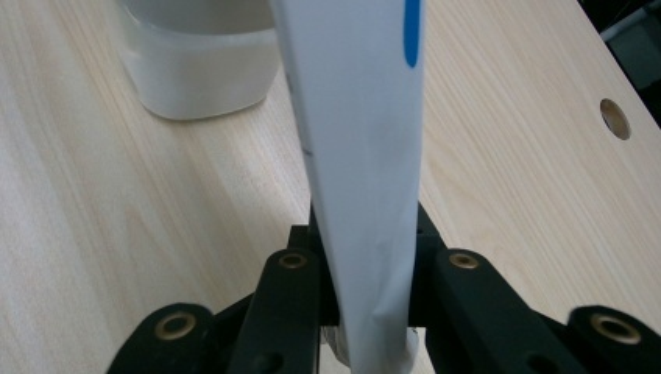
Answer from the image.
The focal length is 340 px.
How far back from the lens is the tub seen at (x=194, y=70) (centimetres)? Approximately 13.6 centimetres
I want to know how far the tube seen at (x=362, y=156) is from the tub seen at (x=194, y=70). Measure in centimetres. Approximately 11.0 centimetres
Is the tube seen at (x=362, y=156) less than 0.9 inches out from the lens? No
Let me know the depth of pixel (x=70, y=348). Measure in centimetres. Approximately 12.9 centimetres
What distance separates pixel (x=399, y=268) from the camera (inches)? Approximately 2.7 inches
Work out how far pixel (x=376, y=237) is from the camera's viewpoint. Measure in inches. Approximately 2.4 inches
